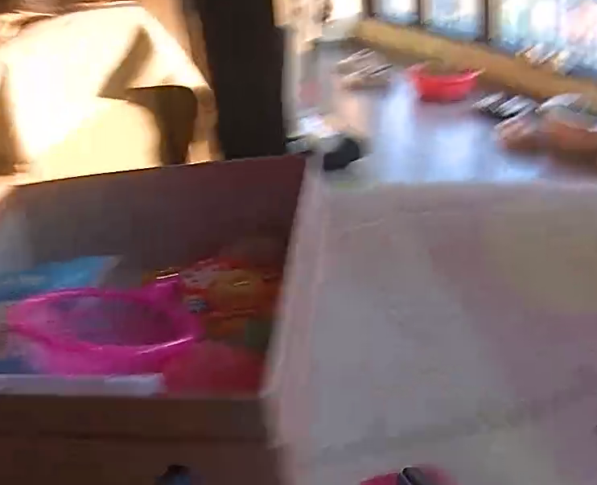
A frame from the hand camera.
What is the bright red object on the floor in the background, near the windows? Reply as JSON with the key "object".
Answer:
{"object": "basin"}
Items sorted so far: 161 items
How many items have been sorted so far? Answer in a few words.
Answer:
161 items
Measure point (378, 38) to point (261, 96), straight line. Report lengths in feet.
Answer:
8.2
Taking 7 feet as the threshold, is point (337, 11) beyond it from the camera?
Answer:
yes
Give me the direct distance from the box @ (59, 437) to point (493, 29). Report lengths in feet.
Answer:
10.6
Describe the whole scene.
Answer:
An open box in the foreground holds several colourful items, with a pale patterned surface beside it. Behind it, a shiny floor stretches towards a row of windows, with shoes and other things scattered along it. The picture is blurred, and bright light falls on the upper left.
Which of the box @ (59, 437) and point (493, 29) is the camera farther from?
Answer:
point (493, 29)
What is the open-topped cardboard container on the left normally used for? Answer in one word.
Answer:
Storage
